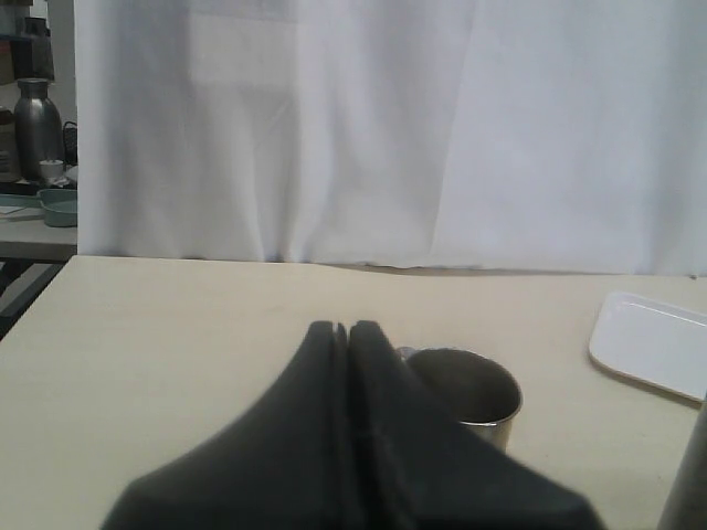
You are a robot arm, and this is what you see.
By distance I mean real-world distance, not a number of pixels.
Prompt: Measure the straight-line distance from pixel column 239, row 216 to pixel column 528, row 464.
Response: The distance of pixel column 239, row 216 from pixel column 528, row 464 is about 44 centimeters.

Prompt: Measure the straight-line distance from pixel column 285, row 233 to pixel column 478, row 299.
Response: The distance of pixel column 285, row 233 from pixel column 478, row 299 is about 26 centimeters.

Prompt: Measure the straight-line distance from pixel column 197, row 126 to pixel column 197, row 378.
Response: The distance of pixel column 197, row 126 from pixel column 197, row 378 is about 31 centimeters.

Prompt: Estimate how far from the lens pixel column 197, row 378 is.
Response: Pixel column 197, row 378 has a depth from the camera of 48 centimeters.

